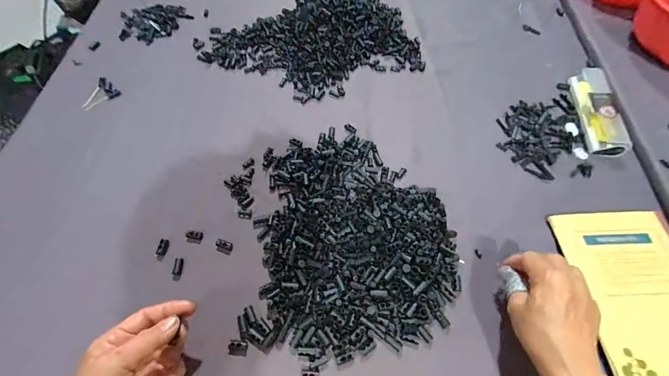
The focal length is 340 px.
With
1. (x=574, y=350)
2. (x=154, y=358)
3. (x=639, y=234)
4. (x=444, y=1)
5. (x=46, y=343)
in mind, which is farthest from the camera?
(x=444, y=1)

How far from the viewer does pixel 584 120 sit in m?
0.52

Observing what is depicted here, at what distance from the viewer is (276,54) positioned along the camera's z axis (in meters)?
0.57

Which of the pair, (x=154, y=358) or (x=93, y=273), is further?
(x=93, y=273)

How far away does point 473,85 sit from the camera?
56.5 cm

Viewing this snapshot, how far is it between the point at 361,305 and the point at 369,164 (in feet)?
0.63

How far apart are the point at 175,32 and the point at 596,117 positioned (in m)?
0.71

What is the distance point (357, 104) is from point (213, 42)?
0.931 feet

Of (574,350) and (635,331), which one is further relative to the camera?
(635,331)

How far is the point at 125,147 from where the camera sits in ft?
1.68

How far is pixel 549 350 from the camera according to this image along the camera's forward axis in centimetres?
27.5

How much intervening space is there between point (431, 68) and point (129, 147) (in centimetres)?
50.6

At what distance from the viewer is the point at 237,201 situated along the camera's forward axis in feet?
1.40

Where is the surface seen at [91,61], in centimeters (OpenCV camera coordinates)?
(-40.4, -21.1, 55.9)

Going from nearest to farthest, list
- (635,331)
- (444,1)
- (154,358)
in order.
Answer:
(154,358) < (635,331) < (444,1)

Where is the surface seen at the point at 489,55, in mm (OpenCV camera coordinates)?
(283, -241, 613)

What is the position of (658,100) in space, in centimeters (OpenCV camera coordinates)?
(52.9, -14.3, 54.9)

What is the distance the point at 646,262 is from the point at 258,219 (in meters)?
0.46

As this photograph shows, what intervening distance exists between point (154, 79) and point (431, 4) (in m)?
0.55

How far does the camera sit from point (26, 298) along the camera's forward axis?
434mm

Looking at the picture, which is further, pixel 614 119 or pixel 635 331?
pixel 614 119

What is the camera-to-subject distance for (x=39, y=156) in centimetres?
43.9

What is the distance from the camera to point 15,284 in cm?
41.5
